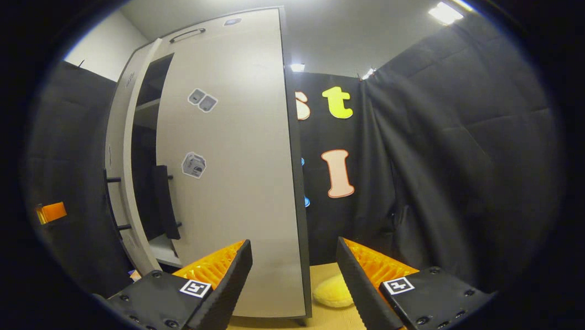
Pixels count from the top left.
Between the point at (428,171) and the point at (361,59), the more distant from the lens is the point at (361,59).
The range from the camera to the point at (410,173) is 30.4 inches.
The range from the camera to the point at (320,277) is 26.3 inches.
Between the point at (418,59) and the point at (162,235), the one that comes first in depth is the point at (162,235).
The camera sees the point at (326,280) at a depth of 20.5 inches.
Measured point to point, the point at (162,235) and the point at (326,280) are 25.4 inches apart.
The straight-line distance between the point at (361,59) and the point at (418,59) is 23.1 inches.
